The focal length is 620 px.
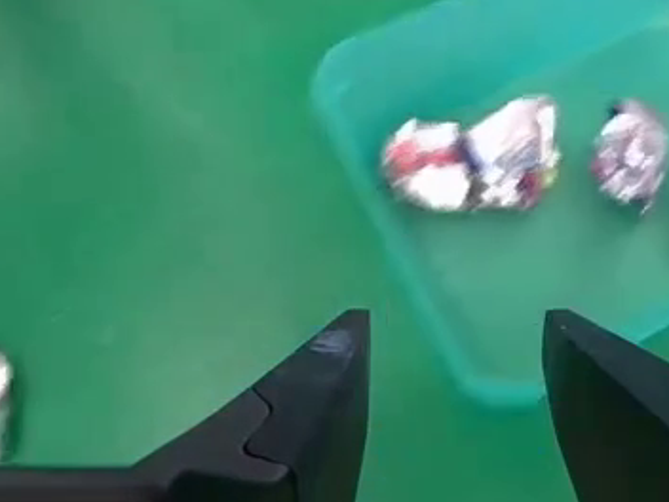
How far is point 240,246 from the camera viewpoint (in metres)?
0.251

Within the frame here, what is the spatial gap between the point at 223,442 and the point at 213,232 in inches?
7.70

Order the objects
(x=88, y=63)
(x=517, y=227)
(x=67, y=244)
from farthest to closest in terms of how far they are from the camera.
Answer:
(x=88, y=63)
(x=67, y=244)
(x=517, y=227)

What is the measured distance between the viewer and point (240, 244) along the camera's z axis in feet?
0.826

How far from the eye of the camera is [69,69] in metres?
0.285

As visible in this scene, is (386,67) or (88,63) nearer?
(386,67)

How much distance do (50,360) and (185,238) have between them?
0.216ft

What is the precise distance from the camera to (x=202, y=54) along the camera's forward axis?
28.0 cm

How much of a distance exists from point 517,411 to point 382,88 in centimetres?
12.7

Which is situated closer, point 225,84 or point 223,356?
point 223,356

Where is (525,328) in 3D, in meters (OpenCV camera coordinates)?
(0.072, 0.029, 0.227)

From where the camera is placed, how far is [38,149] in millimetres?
274

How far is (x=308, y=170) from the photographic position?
25.8 cm

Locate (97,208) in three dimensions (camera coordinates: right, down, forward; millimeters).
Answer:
(-94, -17, 263)

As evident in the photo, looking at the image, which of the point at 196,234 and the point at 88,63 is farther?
the point at 88,63

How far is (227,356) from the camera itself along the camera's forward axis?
23.9 centimetres

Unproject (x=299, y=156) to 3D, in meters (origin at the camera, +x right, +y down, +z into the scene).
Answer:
(-0.014, -0.039, 0.260)

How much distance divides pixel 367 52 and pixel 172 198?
105 millimetres

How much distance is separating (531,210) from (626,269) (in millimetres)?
43

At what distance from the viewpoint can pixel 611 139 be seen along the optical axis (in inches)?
9.12

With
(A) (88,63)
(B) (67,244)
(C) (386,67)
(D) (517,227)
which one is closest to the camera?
(C) (386,67)

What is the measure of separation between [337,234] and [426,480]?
0.098 m

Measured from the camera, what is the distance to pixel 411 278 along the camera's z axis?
235 millimetres
